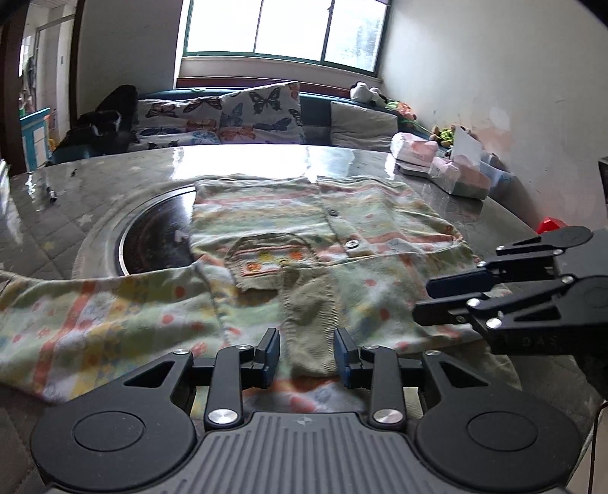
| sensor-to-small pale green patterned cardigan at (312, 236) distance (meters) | 0.290 |
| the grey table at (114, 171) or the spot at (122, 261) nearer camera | spot at (122, 261) |
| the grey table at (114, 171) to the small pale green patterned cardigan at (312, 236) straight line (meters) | 0.370 |
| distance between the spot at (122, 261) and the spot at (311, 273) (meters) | 0.176 |
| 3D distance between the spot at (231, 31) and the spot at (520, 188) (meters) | 2.802 |
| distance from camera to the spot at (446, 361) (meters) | 0.087 |
